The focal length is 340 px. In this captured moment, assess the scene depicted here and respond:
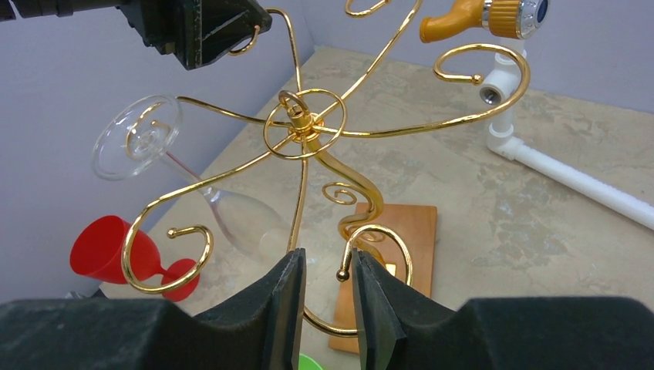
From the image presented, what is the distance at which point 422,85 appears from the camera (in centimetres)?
64.8

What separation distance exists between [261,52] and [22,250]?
0.552 m

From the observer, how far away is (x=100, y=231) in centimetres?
45.1

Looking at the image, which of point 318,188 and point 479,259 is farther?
point 318,188

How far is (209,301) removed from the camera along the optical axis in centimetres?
52.7

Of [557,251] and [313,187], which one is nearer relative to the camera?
[557,251]

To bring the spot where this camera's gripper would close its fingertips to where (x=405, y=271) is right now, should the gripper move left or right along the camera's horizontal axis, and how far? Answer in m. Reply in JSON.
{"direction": "right", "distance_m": 0.098}

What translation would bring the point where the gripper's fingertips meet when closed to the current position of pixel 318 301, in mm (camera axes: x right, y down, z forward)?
(-18, 124, 331)

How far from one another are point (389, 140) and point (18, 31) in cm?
54.6

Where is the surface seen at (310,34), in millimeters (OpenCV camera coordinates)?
(-54, -373, 806)

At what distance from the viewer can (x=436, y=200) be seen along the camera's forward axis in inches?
20.10

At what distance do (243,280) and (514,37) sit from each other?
1.550 ft

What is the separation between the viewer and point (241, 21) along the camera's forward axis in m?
0.248

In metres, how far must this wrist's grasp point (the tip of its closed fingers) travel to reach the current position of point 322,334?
0.344

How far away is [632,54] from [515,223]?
278 millimetres

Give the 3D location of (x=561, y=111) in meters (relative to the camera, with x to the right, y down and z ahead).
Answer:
(0.367, -0.124, 0.532)

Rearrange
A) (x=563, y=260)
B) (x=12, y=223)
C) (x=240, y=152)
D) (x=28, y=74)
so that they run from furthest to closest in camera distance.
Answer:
1. (x=240, y=152)
2. (x=12, y=223)
3. (x=28, y=74)
4. (x=563, y=260)

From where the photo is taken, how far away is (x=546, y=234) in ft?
1.439

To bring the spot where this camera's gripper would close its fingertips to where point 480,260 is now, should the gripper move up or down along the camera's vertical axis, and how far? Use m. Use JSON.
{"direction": "down", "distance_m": 0.060}

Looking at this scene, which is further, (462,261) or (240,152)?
(240,152)

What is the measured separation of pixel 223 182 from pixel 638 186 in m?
0.658

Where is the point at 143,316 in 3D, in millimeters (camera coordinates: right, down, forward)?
(-21, 14, 36)

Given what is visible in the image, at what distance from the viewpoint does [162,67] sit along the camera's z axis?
1.891ft

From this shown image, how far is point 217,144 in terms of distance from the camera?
2.316ft

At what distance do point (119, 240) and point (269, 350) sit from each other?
0.459 meters

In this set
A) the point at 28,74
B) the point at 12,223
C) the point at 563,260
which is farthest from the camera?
the point at 12,223

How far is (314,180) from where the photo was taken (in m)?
0.596
